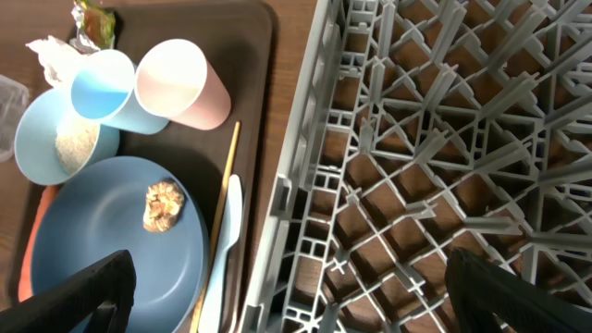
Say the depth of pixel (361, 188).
Approx. 31.0 cm.
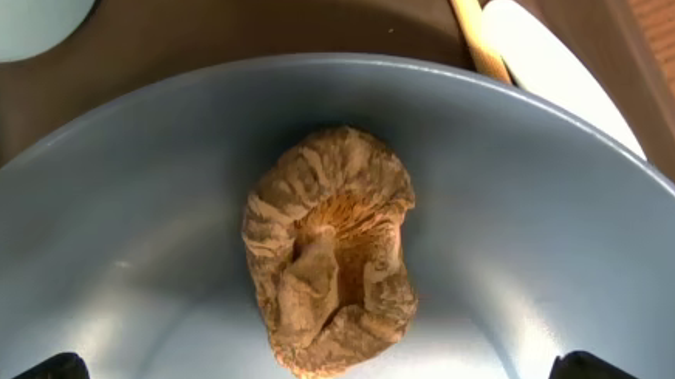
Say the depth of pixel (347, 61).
Approx. 9.6 cm.
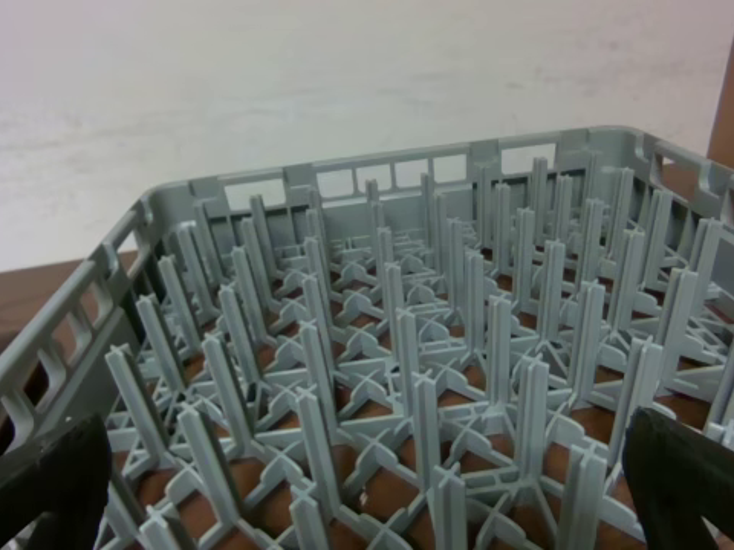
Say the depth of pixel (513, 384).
Approx. 31.6 cm.
